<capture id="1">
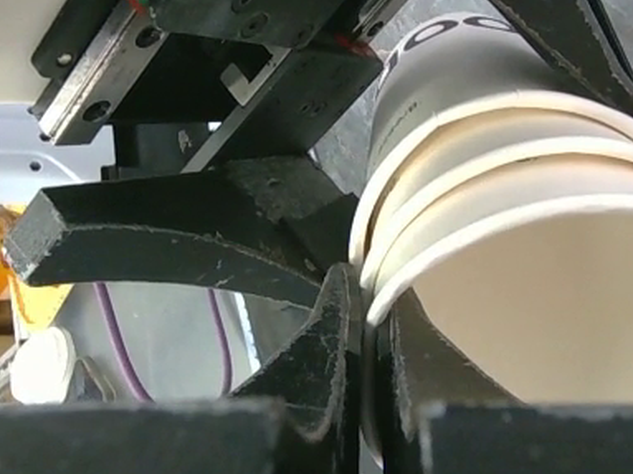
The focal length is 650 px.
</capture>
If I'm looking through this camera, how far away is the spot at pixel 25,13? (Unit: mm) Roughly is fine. 110
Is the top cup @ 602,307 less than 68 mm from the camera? No
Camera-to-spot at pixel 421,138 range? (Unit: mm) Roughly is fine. 131
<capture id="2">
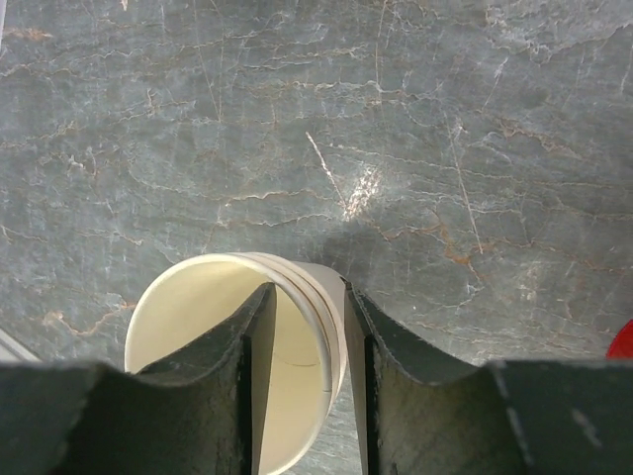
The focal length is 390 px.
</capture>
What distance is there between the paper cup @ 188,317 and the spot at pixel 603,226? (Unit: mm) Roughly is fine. 232
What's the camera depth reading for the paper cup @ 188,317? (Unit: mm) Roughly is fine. 183
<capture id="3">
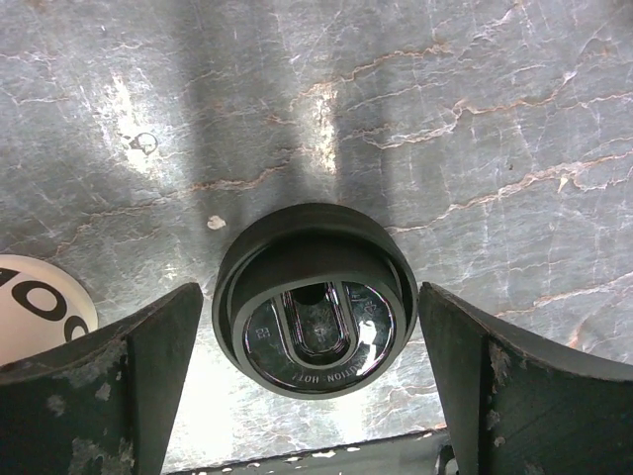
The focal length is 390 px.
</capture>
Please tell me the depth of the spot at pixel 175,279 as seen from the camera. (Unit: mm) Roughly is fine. 172
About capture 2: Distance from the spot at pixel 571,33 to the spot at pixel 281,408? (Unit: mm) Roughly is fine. 255
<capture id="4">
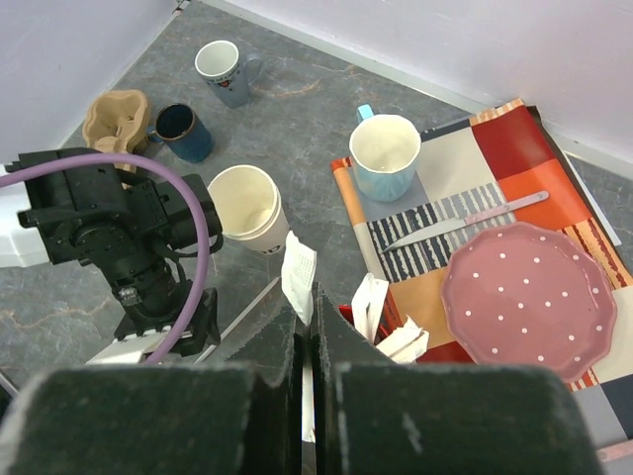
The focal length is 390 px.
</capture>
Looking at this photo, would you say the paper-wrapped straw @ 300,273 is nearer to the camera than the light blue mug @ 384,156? Yes
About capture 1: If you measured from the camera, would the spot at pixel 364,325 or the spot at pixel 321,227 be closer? spot at pixel 364,325
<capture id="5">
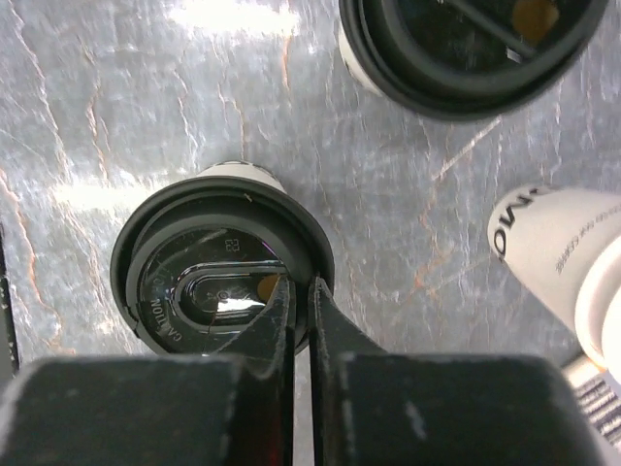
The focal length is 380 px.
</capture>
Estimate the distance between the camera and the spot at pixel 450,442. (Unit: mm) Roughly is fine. 30
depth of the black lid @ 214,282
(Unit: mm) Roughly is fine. 149
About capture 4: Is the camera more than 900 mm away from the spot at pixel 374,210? No
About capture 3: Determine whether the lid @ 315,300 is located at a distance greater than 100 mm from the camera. Yes
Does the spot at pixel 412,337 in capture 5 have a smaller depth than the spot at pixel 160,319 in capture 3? No
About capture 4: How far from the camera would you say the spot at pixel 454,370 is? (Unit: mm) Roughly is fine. 34
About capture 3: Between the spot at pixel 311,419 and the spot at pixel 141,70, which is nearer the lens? spot at pixel 141,70
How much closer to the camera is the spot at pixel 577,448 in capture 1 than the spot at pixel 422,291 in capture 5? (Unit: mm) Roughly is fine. 259
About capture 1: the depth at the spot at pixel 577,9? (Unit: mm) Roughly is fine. 120
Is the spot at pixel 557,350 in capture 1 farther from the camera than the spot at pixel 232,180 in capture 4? No
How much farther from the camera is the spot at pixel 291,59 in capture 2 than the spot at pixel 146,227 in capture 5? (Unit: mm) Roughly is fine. 130
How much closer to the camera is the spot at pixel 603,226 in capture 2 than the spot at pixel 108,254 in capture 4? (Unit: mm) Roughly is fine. 99
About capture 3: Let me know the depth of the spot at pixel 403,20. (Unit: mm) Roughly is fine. 141
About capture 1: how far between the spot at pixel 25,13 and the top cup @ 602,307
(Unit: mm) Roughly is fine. 141
